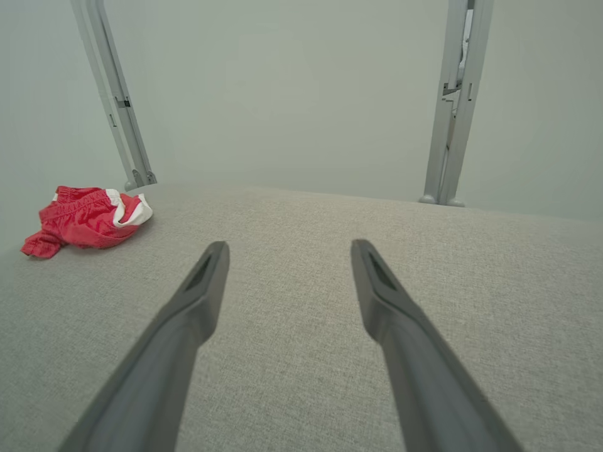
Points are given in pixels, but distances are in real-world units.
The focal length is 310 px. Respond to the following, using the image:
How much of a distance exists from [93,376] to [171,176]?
1.00m

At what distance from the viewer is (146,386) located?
0.06 metres

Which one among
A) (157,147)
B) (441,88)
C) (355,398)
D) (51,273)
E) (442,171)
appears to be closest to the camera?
(355,398)

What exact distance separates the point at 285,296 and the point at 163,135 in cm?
97.7

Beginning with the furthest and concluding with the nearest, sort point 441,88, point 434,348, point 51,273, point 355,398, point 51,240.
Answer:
point 441,88
point 51,240
point 51,273
point 355,398
point 434,348

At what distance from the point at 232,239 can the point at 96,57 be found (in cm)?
89.2

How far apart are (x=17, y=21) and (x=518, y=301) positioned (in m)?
1.12

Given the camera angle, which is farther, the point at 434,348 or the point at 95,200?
the point at 95,200

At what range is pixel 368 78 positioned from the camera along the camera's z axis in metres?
0.74

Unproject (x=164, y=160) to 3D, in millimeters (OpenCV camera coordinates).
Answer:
(-507, -244, 1117)

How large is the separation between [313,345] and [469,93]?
2.188 feet

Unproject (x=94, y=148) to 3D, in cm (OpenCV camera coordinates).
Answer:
(-64.3, -24.2, 91.2)

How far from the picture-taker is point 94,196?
41.4cm

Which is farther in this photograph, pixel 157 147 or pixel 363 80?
pixel 157 147

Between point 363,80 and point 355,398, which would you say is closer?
point 355,398

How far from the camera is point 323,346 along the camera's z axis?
0.25m

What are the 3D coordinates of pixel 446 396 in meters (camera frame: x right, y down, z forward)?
(0.028, 0.033, 0.061)

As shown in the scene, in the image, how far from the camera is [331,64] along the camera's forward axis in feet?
2.47

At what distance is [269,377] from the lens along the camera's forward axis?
23.3 centimetres

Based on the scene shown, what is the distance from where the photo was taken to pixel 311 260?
1.142 feet

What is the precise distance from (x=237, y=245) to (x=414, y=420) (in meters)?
0.34

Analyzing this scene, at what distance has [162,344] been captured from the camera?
0.07m

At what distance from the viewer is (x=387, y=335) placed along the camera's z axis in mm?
80
